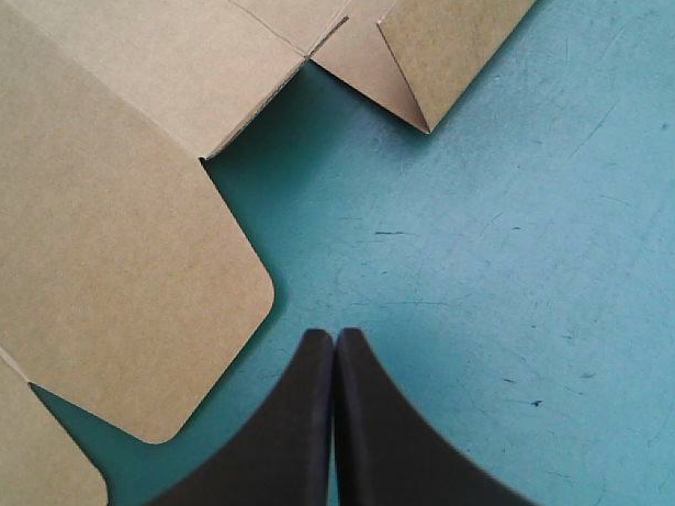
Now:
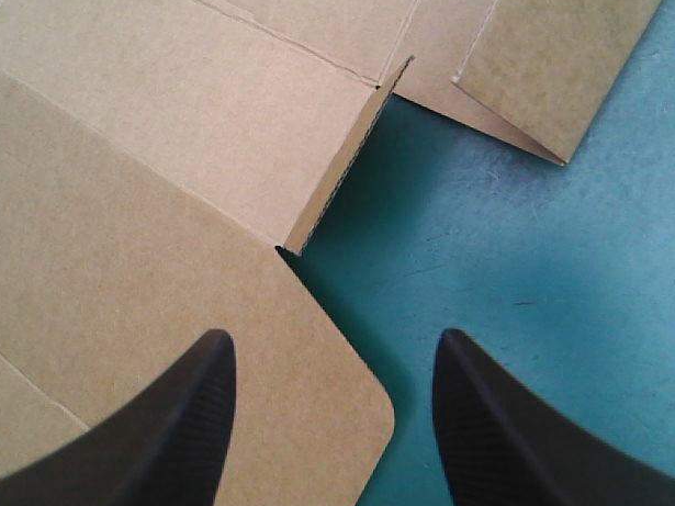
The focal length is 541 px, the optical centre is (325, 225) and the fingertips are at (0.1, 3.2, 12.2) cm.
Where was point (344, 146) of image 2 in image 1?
[270, 92]
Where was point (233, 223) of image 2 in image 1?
[164, 133]
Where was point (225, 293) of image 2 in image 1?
[143, 191]
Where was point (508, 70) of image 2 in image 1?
[410, 33]
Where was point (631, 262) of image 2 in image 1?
[460, 212]
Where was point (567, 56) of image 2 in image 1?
[445, 44]
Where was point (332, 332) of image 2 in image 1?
[234, 230]
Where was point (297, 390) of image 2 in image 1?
[194, 277]
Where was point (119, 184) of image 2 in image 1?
[58, 84]
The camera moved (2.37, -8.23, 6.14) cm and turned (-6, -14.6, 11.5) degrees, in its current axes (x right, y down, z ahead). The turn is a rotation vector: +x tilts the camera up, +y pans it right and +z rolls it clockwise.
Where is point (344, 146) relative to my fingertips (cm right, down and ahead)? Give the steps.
Match in image 1: (270, 92)
Lens distortion: small
With the camera's turn undone = (270, 92) rotated by (6, 14.6, -11.5) degrees = (376, 30)
Disparity in y = 30 - 146 = -116 px
Pixels from centre = 30 - 225 = -195 px
Depth = (focal length * move down - pixels from centre * move ahead) / disparity = (541 * (-8.23) - (-195) * 6.14) / (-116) = (-4452.43 - (-1197.3)) / (-116) = -3255.13 / (-116) = 28.1 cm
Right of the camera = (x - centre x) * depth / focal length = (344 - 325) * 28.1 / 541 = 1.0 cm
Down from the camera = (y - centre y) * depth / focal length = (146 - 225) * 28.1 / 541 = -4.1 cm
From the fingertips = (right, down, depth) - fingertips = (1.0, -4.1, 28.1) - (0.1, 3.2, 12.2) = (0.9, -7.3, 15.9) cm
Would closing now pinch that exact spot? no
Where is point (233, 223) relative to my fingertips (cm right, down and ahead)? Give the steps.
Match in image 1: (164, 133)
Lens distortion: small
With the camera's turn undone = (164, 133) rotated by (6, 14.6, -11.5) degrees = (284, 99)
Disparity in y = 99 - 223 = -124 px
Pixels from centre = 99 - 225 = -126 px
Depth = (focal length * move down - pixels from centre * move ahead) / disparity = (541 * (-8.23) - (-126) * 6.14) / (-124) = (-4452.43 - (-773.64)) / (-124) = -3678.79 / (-124) = 29.7 cm
Right of the camera = (x - centre x) * depth / focal length = (233 - 325) * 29.7 / 541 = -5.1 cm
Down from the camera = (y - centre y) * depth / focal length = (223 - 225) * 29.7 / 541 = -0.1 cm
From the fingertips = (right, down, depth) - fingertips = (-5.1, -0.1, 29.7) - (0.1, 3.2, 12.2) = (-5.2, -3.3, 17.5) cm
Would closing now pinch that exact spot? no
